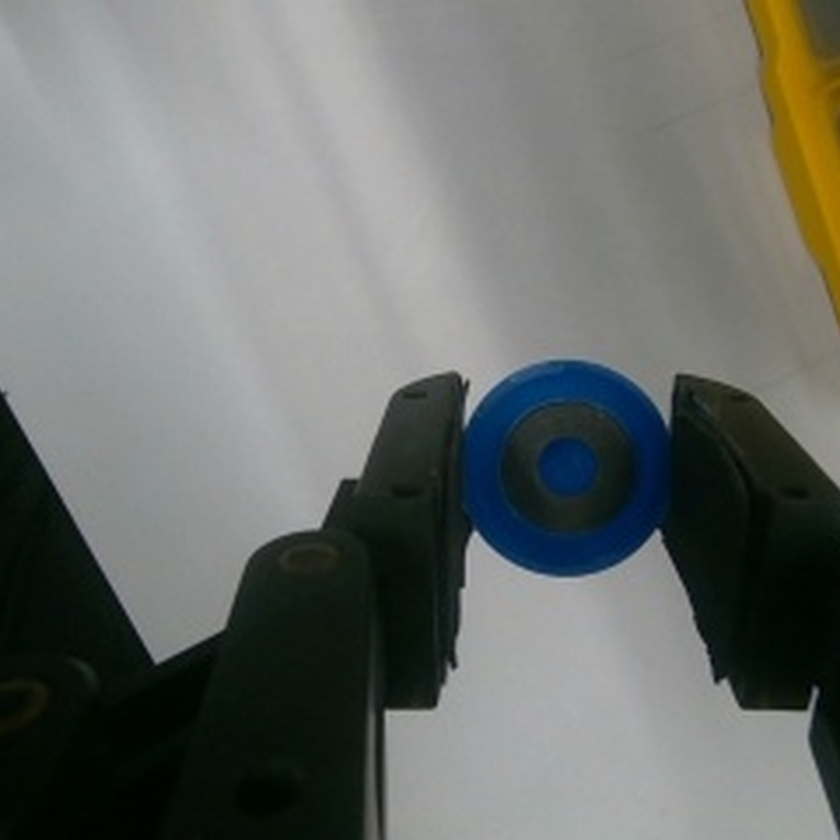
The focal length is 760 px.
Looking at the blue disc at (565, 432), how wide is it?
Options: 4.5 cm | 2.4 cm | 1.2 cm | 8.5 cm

2.4 cm

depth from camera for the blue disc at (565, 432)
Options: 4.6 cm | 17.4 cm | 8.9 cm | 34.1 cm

8.9 cm

